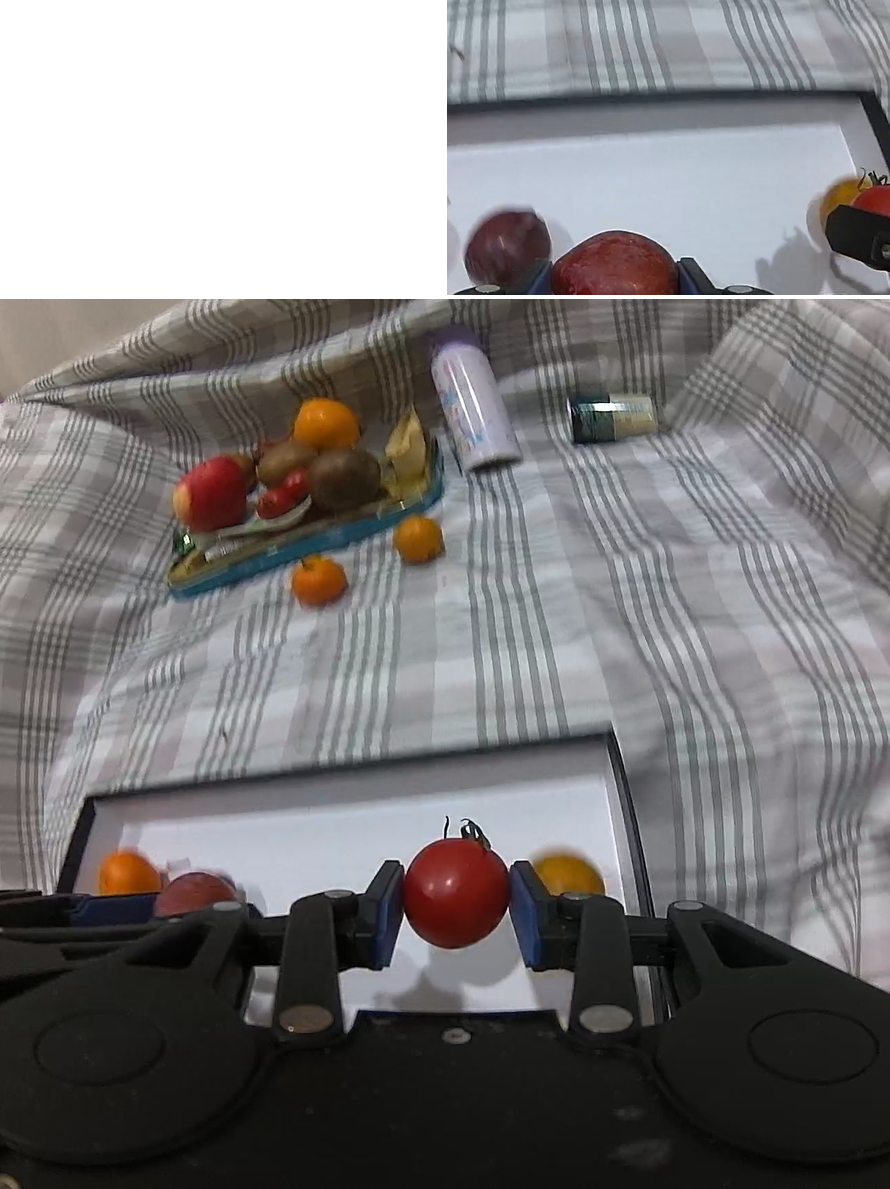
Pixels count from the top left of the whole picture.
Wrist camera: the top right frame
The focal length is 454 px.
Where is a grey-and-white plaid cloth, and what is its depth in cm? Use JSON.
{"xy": [674, 9], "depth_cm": 30.0}
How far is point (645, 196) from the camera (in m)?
0.241
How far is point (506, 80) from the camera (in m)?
0.260
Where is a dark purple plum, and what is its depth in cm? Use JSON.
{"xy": [507, 246], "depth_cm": 18.9}
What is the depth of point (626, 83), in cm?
26.4
